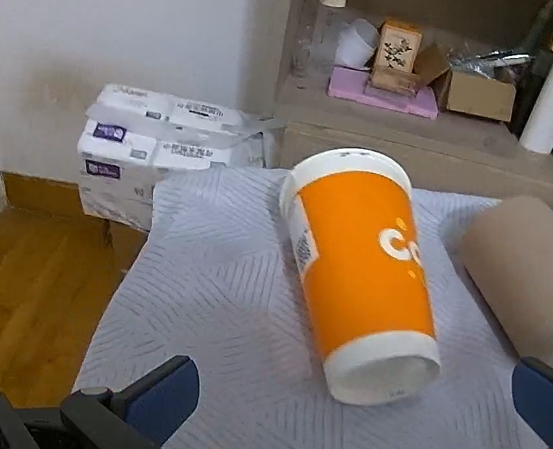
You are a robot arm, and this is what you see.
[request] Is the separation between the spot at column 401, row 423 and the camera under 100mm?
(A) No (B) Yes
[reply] (A)
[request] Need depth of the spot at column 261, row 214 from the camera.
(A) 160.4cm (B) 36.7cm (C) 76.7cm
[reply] (B)
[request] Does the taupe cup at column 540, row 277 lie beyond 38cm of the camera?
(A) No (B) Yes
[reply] (A)
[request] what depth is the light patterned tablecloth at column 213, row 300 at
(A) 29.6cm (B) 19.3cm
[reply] (A)
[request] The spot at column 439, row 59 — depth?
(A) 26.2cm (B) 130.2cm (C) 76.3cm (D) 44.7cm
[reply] (C)
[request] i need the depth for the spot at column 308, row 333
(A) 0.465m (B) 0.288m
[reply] (B)
